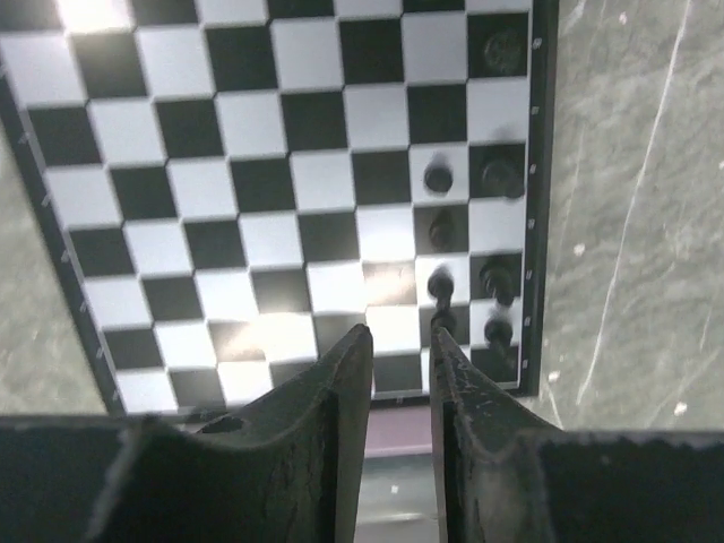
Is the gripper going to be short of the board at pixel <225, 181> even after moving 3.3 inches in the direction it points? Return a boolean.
true
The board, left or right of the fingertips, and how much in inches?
left by 3.9 inches
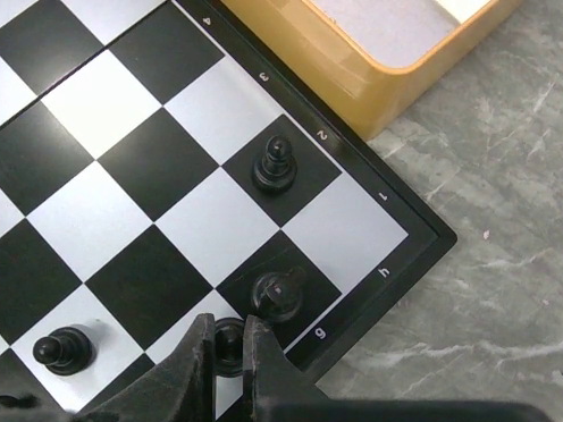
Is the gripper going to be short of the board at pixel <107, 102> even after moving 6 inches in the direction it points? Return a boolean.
false
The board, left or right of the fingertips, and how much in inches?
left by 1.9 inches
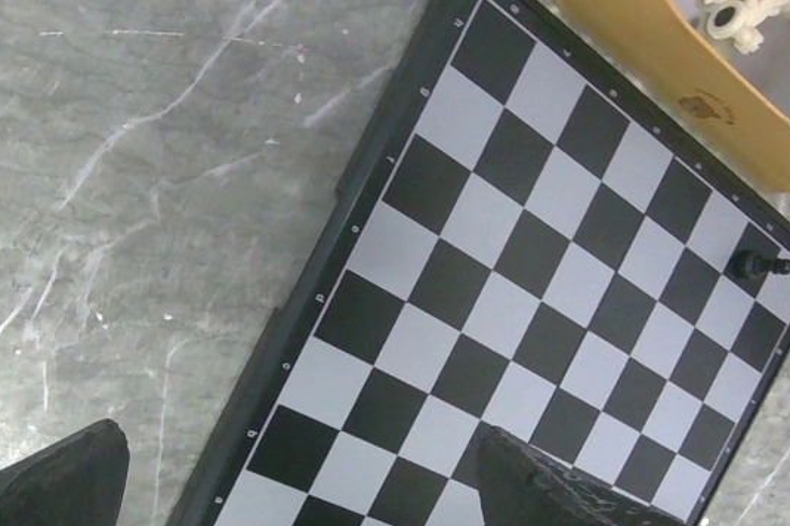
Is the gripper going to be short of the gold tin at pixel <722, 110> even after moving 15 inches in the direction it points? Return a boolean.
false
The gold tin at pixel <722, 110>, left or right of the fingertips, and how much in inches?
right by 7.6 inches
